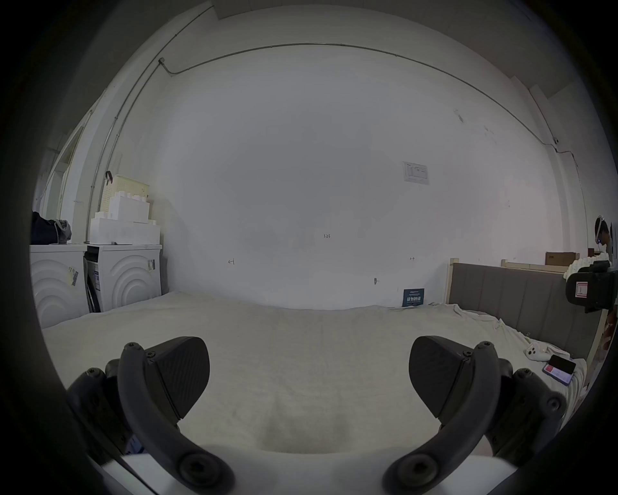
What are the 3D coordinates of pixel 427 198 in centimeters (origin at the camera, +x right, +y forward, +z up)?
(88.8, 115.7, 37.1)

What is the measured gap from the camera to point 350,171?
117.2 cm

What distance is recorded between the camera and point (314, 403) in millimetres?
339

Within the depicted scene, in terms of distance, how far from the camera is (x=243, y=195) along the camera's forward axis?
47.00 inches

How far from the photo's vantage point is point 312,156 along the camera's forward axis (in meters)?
1.178

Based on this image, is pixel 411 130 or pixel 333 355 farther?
pixel 411 130

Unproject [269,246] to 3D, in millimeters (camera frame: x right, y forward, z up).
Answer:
(-266, 1189, 8)

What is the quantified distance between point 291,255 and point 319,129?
944 millimetres

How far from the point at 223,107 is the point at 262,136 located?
1.918 ft

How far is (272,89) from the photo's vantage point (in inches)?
46.50

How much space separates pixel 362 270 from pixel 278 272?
0.556 metres

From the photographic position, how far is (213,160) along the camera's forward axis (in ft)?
3.939

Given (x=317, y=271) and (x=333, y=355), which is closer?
(x=333, y=355)

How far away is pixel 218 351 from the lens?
51.6cm

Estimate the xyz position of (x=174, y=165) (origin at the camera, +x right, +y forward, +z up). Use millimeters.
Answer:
(-1193, 1218, 729)

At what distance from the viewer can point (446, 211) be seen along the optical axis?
1.151 meters

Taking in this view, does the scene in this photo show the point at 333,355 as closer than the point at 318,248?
Yes

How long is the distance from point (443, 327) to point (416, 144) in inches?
52.26

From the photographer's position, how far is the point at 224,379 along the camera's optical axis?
385 millimetres

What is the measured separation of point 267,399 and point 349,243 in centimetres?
99.5

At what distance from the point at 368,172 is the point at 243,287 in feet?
3.879
